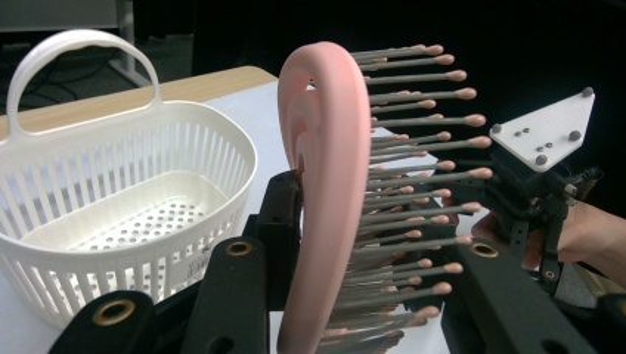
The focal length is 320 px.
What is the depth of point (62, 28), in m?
1.40
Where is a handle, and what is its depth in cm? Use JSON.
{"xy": [73, 40], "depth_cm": 17.4}
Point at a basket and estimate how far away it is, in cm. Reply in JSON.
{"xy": [124, 183], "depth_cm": 25.9}
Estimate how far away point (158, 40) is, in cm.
214.2
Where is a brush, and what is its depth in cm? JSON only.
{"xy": [340, 158], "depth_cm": 5.3}
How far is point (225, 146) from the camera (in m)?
0.27
